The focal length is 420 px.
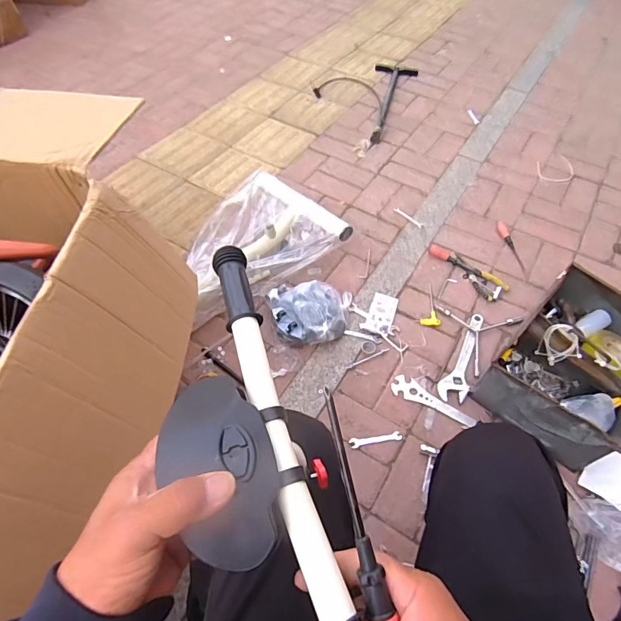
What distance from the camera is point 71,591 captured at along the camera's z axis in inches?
8.79

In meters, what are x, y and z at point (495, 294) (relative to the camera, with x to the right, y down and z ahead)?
(0.525, -0.046, 1.192)

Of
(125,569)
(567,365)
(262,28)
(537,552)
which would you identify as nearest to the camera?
(125,569)

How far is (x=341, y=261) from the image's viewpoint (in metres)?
1.249

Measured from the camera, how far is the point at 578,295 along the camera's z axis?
110.4 centimetres

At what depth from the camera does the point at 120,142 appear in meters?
1.546

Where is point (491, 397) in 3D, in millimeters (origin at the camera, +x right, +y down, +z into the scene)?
(411, 199, 955)

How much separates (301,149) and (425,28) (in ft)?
3.678

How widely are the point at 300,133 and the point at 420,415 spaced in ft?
3.758

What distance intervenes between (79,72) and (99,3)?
586 mm

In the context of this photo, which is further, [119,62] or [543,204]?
[119,62]

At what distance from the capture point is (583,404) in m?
0.926

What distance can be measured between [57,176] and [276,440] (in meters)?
0.606

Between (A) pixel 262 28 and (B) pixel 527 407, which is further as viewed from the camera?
(A) pixel 262 28

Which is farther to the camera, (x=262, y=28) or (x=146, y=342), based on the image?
(x=262, y=28)

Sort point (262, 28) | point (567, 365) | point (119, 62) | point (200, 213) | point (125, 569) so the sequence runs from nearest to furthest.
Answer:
point (125, 569) < point (567, 365) < point (200, 213) < point (119, 62) < point (262, 28)

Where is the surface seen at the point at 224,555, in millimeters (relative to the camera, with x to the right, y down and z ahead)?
(-51, 146, 250)

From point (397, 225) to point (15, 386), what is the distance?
113.7 centimetres

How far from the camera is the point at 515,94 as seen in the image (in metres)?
1.735

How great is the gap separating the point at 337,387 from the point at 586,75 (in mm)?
1850

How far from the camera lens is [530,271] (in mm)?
1242

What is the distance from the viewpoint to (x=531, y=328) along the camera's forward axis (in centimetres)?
101.2

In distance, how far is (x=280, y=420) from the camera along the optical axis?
308mm
